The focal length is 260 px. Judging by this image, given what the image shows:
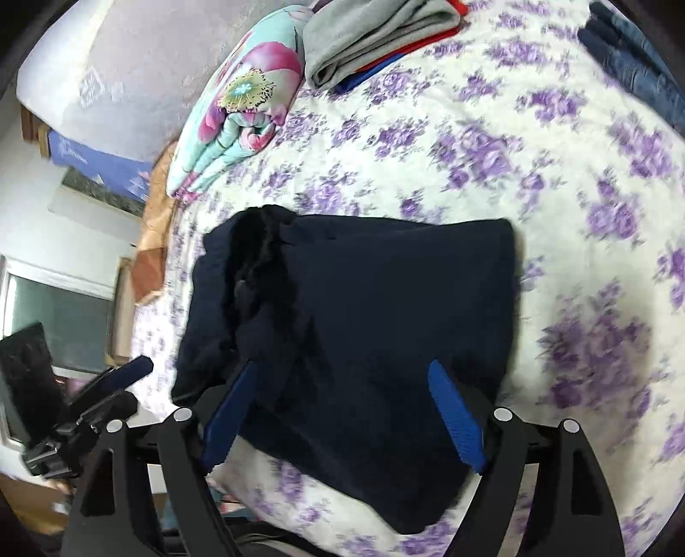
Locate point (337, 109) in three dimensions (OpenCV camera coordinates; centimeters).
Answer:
(-0.9, -24.2, 28.9)

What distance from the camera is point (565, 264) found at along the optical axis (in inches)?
4.55

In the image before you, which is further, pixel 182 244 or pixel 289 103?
pixel 182 244

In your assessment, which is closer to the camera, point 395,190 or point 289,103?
point 395,190

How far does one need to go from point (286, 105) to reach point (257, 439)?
457 millimetres

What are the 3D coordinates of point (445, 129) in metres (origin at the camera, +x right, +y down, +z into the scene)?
(0.089, -0.142, 0.186)

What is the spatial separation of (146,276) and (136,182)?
27.17 inches

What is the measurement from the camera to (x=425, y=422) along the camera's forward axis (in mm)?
140

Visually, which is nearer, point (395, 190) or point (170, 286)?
point (395, 190)

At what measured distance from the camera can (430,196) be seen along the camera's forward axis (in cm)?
18.8

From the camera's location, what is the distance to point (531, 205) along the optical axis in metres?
0.134

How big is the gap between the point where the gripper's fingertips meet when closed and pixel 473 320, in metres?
0.074

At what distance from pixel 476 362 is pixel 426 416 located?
4.5cm

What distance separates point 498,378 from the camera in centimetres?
12.4

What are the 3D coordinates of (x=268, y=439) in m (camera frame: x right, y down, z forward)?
(-0.069, 0.135, 0.207)

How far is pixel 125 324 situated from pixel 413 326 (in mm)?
1590

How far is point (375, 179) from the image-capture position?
225 mm

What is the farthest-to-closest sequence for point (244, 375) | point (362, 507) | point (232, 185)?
point (232, 185) → point (362, 507) → point (244, 375)

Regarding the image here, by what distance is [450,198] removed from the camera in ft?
0.579

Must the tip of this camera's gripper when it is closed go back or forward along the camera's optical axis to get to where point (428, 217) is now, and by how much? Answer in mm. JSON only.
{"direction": "forward", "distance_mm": 57}

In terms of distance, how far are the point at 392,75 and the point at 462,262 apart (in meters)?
0.267

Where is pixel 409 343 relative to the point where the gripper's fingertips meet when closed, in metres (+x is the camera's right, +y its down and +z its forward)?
(0.038, -0.006, 0.023)

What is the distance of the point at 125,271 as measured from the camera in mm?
1089

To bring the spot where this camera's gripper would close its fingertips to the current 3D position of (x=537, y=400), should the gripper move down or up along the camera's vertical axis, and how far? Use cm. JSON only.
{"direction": "down", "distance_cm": 2.6}

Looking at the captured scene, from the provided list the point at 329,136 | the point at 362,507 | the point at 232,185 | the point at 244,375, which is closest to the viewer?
the point at 244,375

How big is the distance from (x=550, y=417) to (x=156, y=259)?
813 millimetres

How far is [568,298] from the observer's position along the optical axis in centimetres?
11.1
